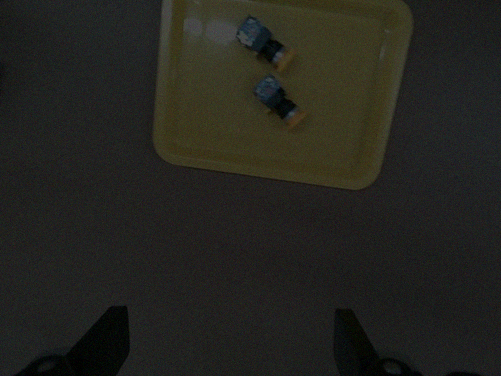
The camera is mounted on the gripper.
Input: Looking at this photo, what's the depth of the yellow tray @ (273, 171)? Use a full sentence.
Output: The camera's distance to the yellow tray @ (273, 171) comes out to 51.6 cm.
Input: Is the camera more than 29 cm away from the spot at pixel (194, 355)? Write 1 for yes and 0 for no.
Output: 1
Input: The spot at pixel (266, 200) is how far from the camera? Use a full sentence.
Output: The camera sees the spot at pixel (266, 200) at a depth of 54.6 cm.
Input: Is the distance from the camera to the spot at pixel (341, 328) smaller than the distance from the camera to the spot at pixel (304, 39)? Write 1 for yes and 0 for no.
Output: 1
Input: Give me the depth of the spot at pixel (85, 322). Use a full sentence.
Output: Judging by eye, the spot at pixel (85, 322) is 60.7 cm from the camera.
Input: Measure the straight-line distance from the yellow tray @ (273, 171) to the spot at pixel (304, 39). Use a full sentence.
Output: The distance of the yellow tray @ (273, 171) from the spot at pixel (304, 39) is about 19.2 cm.
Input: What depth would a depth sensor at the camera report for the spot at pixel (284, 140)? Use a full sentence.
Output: Seen from the camera, the spot at pixel (284, 140) lies at a depth of 52.4 cm.
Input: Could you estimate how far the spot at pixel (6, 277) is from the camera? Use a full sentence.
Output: The camera sees the spot at pixel (6, 277) at a depth of 59.0 cm.
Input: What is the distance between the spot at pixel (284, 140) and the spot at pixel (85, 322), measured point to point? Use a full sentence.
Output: The distance separating the spot at pixel (284, 140) and the spot at pixel (85, 322) is roughly 46.1 cm.
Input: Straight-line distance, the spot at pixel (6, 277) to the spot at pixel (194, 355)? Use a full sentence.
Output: The actual distance between the spot at pixel (6, 277) and the spot at pixel (194, 355) is close to 34.3 cm.
